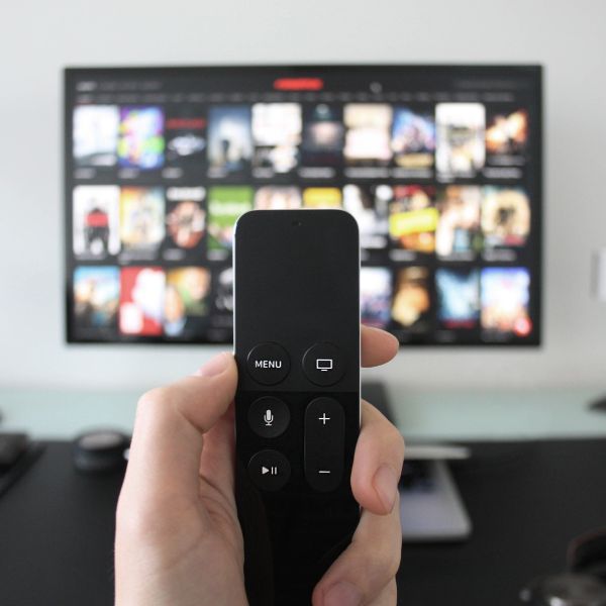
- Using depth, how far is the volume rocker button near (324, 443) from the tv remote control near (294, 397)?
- 1.6 cm
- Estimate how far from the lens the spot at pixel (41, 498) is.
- 40.1 cm
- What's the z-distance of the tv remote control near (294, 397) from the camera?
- 28.7 cm
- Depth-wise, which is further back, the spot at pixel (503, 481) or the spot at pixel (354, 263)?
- the spot at pixel (503, 481)
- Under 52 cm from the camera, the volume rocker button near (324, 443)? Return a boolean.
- true
